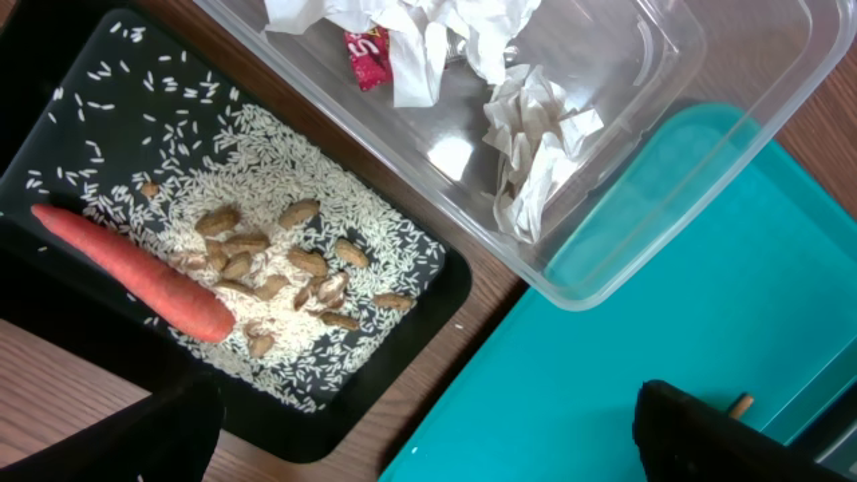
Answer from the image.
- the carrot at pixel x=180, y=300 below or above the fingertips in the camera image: Above.
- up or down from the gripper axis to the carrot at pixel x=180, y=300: Down.
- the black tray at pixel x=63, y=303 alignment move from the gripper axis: 23.0 centimetres left / 8.2 centimetres down.
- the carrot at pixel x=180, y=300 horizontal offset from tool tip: 15.5 centimetres left.
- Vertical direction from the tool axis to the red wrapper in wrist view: Up.
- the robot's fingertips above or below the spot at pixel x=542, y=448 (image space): Above.
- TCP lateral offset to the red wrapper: 3.2 centimetres left.
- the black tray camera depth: 27.1 centimetres.
